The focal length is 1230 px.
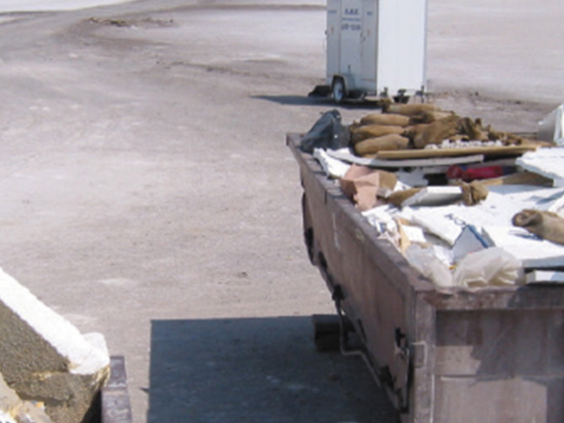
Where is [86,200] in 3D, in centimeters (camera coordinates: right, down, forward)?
(-194, -11, 1212)

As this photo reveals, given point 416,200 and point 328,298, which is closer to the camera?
point 416,200

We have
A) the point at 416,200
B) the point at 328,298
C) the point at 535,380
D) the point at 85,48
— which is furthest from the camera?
the point at 85,48

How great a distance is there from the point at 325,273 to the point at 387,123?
41.8 inches

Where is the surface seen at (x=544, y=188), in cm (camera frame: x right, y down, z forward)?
(129, -11, 614)

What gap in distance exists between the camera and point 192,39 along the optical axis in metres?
31.8

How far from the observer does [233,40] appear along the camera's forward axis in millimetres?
31482

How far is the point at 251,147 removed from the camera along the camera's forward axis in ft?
49.9

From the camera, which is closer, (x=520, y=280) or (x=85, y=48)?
(x=520, y=280)

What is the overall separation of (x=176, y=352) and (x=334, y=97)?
12.6 meters

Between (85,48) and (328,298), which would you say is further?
(85,48)

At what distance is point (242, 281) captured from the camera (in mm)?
9310

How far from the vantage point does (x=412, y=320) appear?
423 cm

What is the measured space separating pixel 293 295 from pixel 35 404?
4526 millimetres

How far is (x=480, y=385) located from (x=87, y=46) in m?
25.5

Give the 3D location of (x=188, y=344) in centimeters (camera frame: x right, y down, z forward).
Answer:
(-60, 85, 782)

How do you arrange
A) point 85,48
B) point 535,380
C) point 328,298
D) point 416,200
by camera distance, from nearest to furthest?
point 535,380 → point 416,200 → point 328,298 → point 85,48

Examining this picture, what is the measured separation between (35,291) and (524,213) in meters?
4.65

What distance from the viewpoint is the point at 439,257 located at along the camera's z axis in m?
4.73

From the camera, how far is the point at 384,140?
7170 mm

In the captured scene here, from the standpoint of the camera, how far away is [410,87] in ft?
64.6

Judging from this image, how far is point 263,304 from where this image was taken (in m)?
8.74

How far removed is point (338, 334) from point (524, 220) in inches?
103
